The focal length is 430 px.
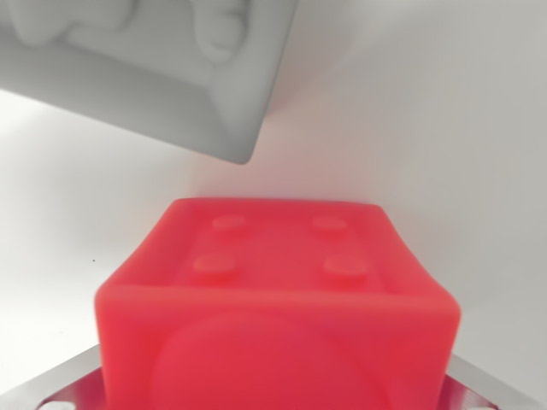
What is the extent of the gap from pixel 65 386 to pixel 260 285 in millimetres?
41

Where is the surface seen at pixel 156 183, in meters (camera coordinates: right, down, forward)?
(-0.032, -0.006, 0.114)

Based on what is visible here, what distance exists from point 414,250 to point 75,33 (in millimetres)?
96

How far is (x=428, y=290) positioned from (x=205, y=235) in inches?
1.74

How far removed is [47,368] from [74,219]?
0.05 m

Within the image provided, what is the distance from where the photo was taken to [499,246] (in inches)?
4.68

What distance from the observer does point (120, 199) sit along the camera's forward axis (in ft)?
0.38

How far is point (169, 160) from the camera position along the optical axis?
0.368ft

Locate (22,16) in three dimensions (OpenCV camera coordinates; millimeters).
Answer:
(-33, -25, 56)

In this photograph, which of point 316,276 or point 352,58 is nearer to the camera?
point 316,276

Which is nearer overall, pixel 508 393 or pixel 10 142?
pixel 508 393

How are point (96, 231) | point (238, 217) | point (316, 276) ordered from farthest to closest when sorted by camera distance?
point (96, 231) > point (238, 217) > point (316, 276)

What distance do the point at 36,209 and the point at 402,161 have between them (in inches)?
3.85

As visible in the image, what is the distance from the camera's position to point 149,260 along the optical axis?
7.6 cm

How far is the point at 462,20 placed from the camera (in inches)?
4.00

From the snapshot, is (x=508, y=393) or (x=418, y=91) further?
(x=418, y=91)

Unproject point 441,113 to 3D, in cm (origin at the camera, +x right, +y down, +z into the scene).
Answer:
(4.0, -2.3, 10.8)

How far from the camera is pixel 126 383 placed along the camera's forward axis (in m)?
0.07

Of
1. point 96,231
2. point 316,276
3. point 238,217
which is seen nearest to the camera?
point 316,276

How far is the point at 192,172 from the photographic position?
0.11 m

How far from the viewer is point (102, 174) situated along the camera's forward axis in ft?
0.37

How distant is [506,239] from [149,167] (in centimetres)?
9.7

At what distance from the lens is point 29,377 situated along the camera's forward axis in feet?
0.43
